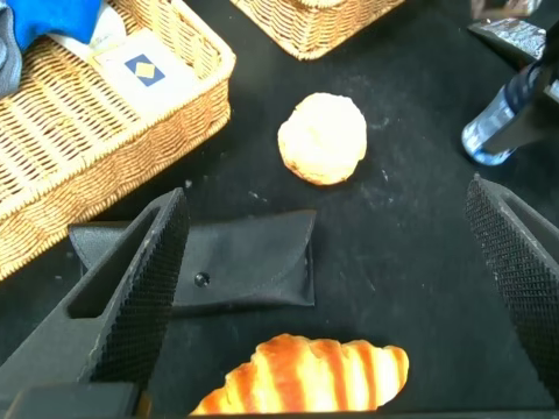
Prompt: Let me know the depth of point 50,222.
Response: 26.1 centimetres

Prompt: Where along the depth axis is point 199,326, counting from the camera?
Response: 27.3 centimetres

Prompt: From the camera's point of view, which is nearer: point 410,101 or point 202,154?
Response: point 202,154

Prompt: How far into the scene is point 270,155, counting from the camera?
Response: 34.1 centimetres

